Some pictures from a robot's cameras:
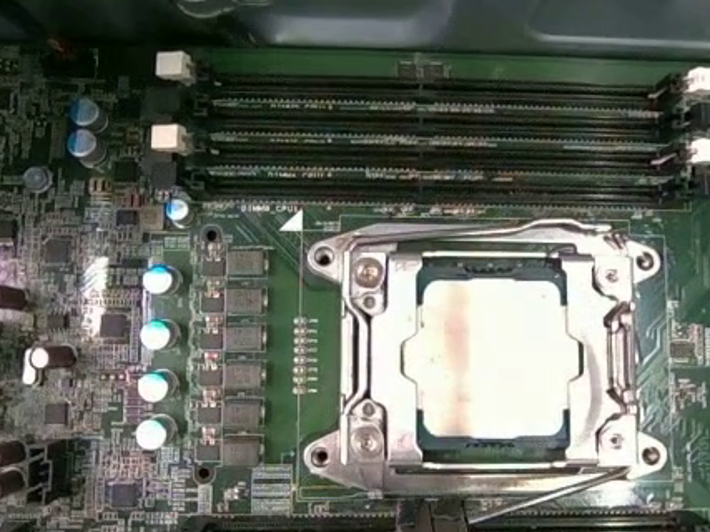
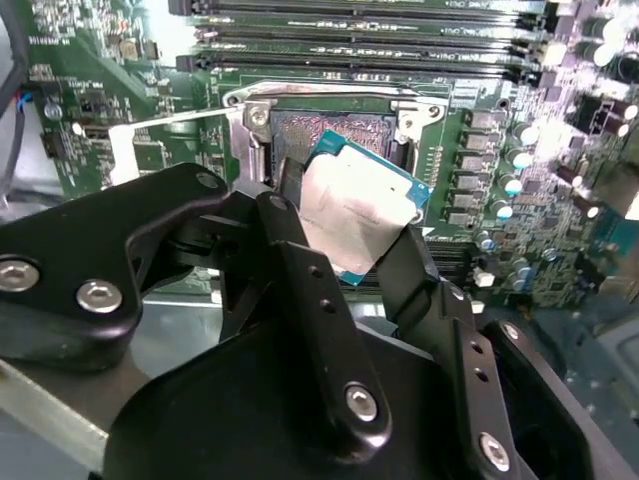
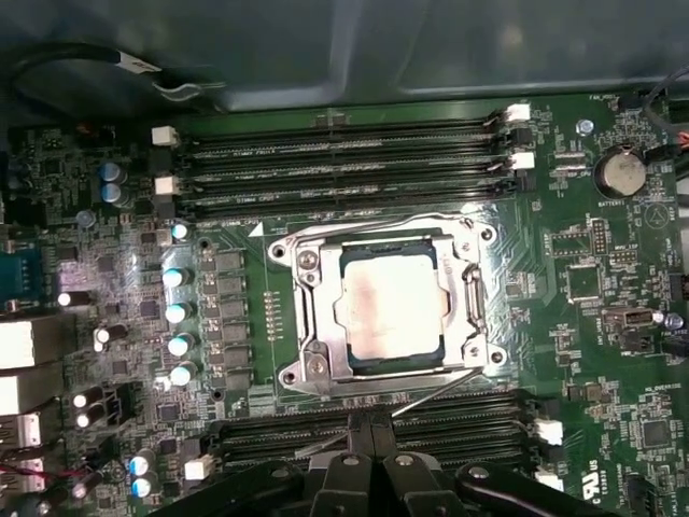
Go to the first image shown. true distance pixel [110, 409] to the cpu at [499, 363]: 10.9 centimetres
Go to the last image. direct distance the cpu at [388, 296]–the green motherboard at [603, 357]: 10.9 centimetres
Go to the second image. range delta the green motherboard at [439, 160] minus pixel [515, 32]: 3.5 centimetres
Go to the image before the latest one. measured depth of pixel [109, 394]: 6.2 centimetres
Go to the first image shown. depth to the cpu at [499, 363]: 18.1 centimetres
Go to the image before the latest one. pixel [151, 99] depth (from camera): 18.6 centimetres
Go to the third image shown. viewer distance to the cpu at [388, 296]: 18.6 centimetres
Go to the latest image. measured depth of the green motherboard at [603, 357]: 20.0 centimetres
